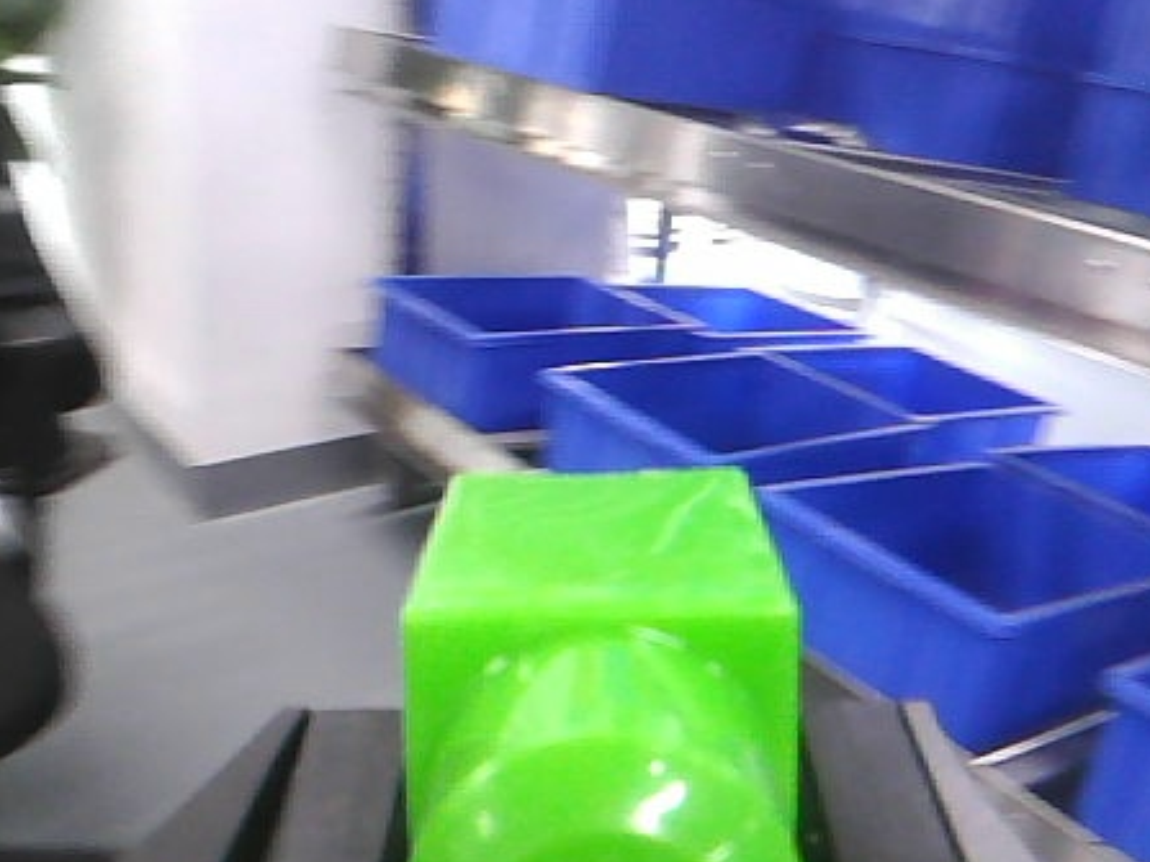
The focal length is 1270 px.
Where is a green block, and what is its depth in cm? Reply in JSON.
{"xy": [598, 598], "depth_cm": 9.6}
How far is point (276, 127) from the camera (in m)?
2.189
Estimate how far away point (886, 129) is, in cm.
189.5
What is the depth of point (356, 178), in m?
2.296
